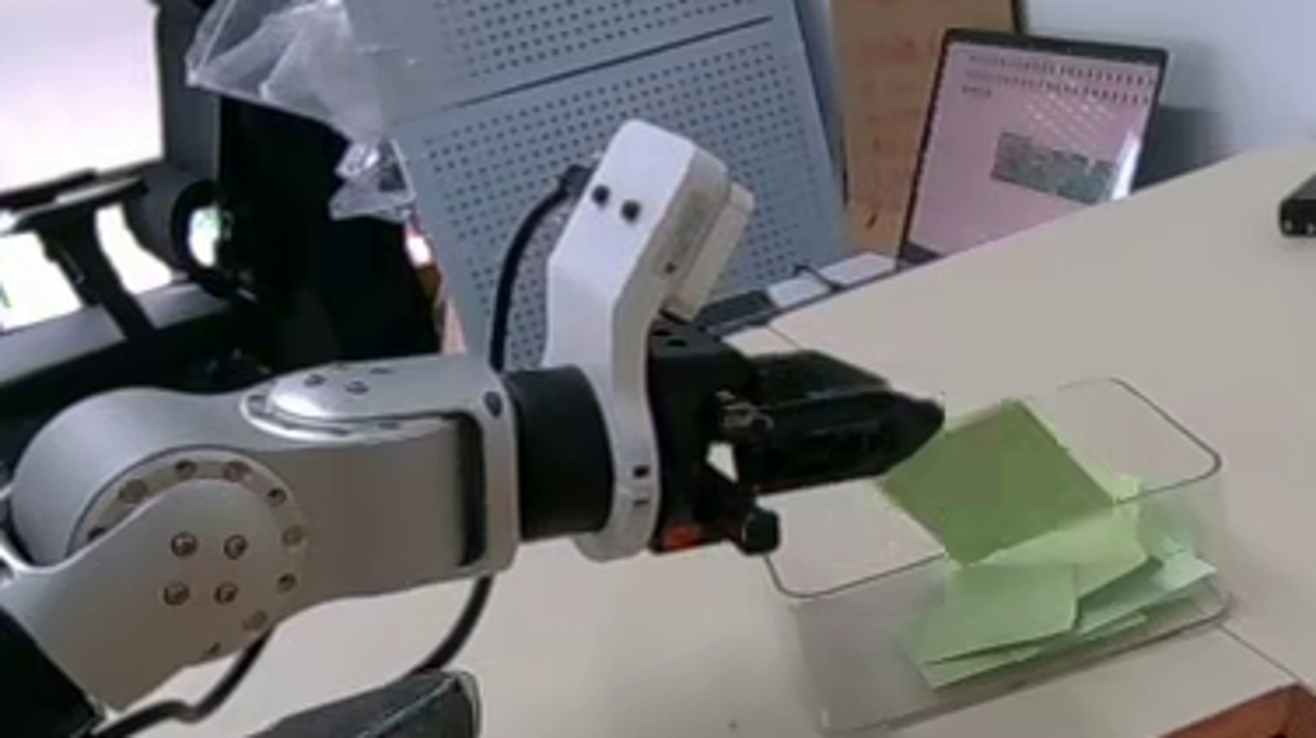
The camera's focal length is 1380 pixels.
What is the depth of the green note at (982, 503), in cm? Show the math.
Physical size ~ 5.2 cm
Edges: (938, 538), (1059, 444)
Size in pixels = sqrt((1059 - 938)**2 + (538 - 444)**2) = 153 px
Distance = focal length * physical size / size in pixels = 1380 * 5.2 / 153 = 46.9 cm
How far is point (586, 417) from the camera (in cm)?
36.9
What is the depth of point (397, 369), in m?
0.363
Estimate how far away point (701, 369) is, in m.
0.385
